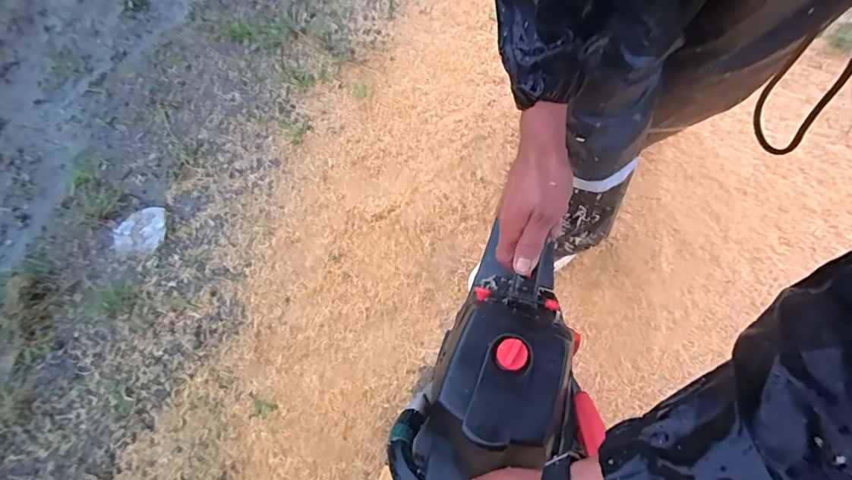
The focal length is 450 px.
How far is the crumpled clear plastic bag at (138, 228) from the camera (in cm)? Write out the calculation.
Endpoints: (111, 233), (165, 233)
True size ≈ 13.9 cm
Size in pixels = 165 − 111 = 54 px
Depth = focal length × true size ÷ size in pixels = 450 × 13.9 ÷ 54 = 115.8 cm
